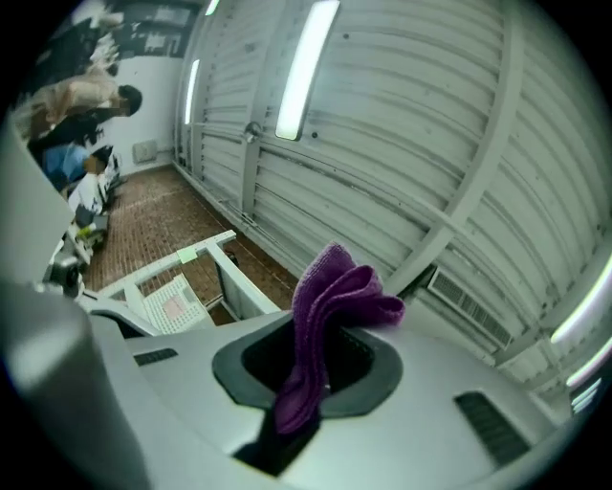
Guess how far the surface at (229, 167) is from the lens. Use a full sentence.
The camera sees the surface at (229, 167) at a depth of 2.02m.

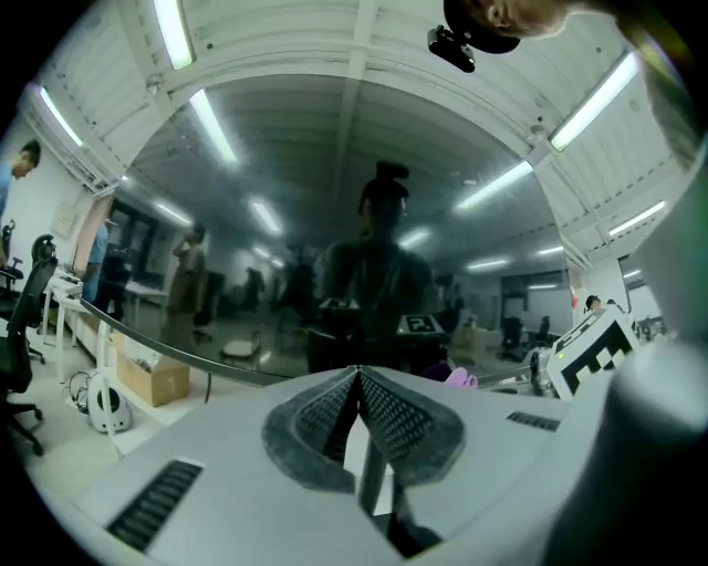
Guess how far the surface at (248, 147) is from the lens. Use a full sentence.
The camera sees the surface at (248, 147) at a depth of 1.41m.

